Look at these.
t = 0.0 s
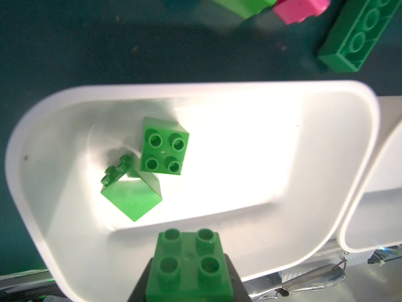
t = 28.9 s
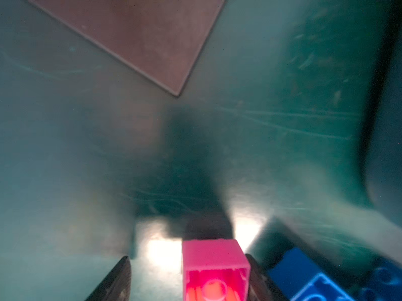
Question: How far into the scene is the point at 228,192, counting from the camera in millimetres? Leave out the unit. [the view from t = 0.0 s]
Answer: 202

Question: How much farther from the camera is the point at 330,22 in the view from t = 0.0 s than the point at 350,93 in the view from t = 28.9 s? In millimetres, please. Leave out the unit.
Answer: 71

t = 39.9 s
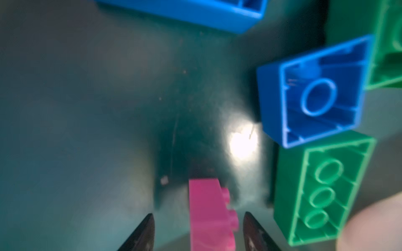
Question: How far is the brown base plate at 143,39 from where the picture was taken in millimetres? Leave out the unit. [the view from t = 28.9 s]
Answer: 75

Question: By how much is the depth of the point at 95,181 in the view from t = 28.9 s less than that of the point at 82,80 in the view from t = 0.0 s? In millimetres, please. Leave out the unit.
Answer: 37

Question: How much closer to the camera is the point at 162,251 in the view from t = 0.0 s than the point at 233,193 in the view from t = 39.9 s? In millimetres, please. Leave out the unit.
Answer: 21

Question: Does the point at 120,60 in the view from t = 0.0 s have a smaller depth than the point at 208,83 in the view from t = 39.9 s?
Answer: No

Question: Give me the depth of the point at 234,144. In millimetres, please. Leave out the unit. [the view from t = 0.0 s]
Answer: 178

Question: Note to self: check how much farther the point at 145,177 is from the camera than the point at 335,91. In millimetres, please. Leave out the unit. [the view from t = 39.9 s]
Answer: 29

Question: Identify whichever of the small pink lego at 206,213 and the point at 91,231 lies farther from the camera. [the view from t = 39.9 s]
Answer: point at 91,231

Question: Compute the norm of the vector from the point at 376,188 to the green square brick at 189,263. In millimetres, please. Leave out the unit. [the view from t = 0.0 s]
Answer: 346

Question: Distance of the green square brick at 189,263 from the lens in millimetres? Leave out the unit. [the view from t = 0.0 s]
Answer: 72

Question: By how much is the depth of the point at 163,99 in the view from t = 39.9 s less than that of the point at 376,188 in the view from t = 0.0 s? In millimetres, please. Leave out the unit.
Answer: 209

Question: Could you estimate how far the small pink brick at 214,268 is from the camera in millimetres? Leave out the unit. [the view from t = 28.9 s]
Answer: 79

